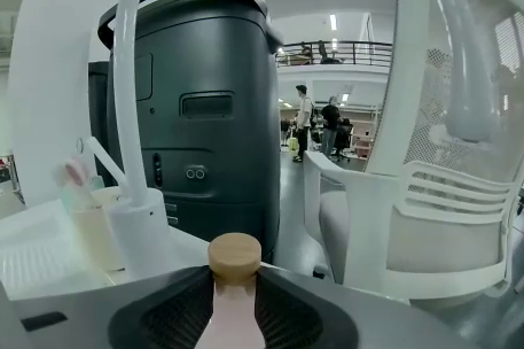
Q1. How wide should I open the fingers to get around the round wooden cap?
A1. About 3.2 cm across.

Q2. i need the depth for the round wooden cap
A2. Somewhere near 10.1 cm.

